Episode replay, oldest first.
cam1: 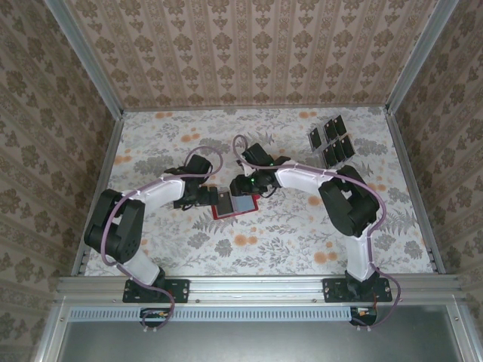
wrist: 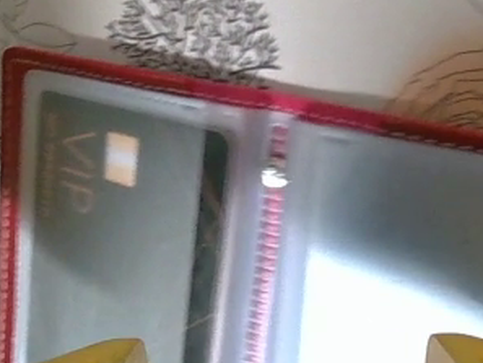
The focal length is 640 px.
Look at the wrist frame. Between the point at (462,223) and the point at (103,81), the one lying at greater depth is the point at (103,81).
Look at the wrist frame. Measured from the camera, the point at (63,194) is 0.155 m away.
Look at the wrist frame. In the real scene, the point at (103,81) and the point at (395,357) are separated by 0.085 m, point to point.
